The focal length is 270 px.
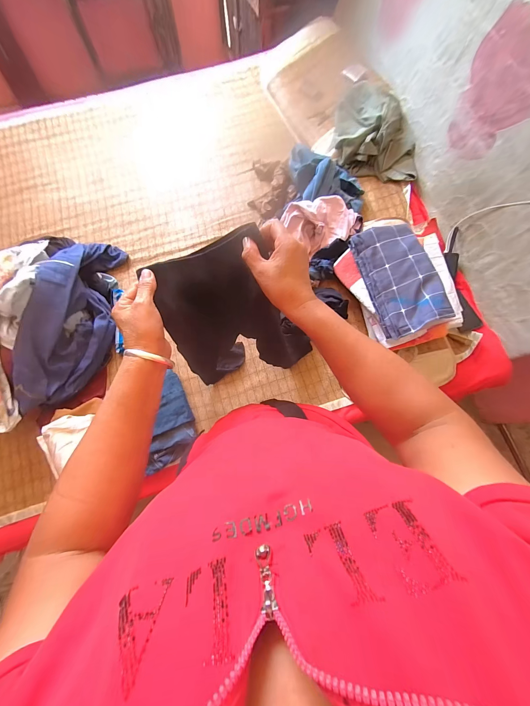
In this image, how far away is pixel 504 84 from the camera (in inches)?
30.57

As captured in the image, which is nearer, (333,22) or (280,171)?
(280,171)

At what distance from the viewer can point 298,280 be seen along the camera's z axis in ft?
1.124

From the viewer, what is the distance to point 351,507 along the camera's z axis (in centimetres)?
18.0

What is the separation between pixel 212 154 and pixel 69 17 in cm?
104.4

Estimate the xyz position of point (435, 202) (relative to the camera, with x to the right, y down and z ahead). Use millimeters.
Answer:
(644, -569, 1013)

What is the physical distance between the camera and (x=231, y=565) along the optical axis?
165 millimetres

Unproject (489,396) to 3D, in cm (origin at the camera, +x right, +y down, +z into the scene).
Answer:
(97.3, 18.9, 115.8)

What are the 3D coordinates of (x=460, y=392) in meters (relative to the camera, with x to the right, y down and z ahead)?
(0.646, 0.130, 0.883)

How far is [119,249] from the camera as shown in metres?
1.064

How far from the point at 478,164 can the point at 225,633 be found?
1.277 meters

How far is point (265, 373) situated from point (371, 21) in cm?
148.3

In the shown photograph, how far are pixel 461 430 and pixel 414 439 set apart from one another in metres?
0.044

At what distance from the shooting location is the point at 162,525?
0.694 ft

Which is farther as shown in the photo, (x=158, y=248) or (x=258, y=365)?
(x=158, y=248)

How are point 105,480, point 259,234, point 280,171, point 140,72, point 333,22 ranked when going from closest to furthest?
point 105,480
point 259,234
point 280,171
point 333,22
point 140,72

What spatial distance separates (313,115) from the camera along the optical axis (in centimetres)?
119.6

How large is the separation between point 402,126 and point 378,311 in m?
0.788

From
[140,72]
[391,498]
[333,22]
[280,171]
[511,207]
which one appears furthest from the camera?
[140,72]

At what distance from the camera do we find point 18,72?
165.4 cm

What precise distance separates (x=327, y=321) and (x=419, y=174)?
1.094 metres

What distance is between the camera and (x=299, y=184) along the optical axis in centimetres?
105.5

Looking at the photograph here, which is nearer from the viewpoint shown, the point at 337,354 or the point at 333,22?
the point at 337,354
